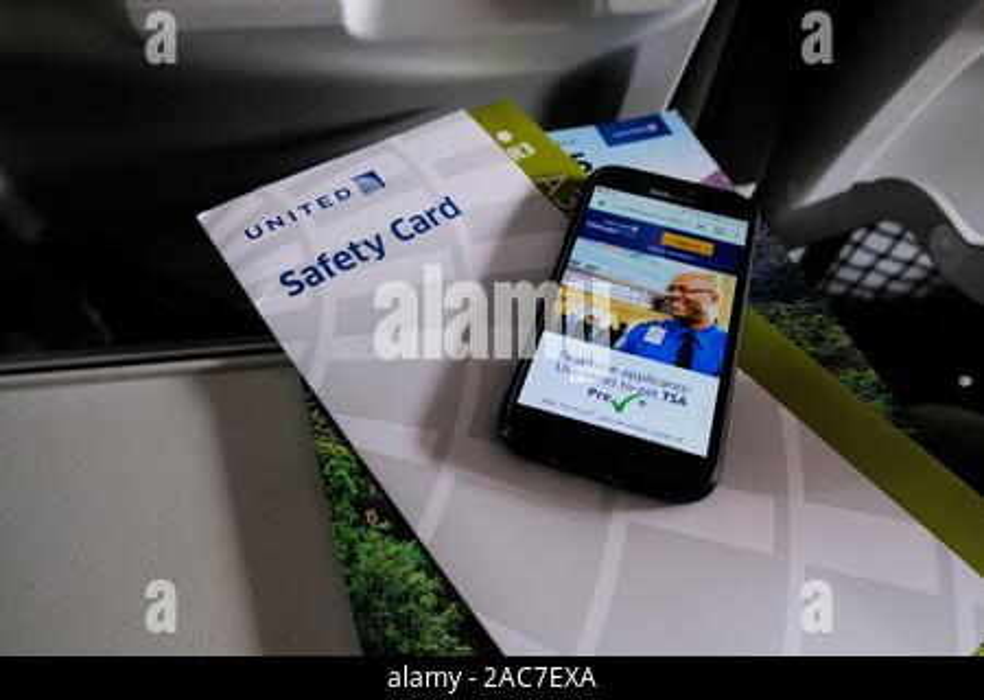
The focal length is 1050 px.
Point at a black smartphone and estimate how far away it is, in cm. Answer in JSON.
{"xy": [639, 337], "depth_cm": 44.8}
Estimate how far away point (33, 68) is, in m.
0.46
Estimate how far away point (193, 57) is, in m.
0.45
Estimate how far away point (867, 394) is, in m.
0.46
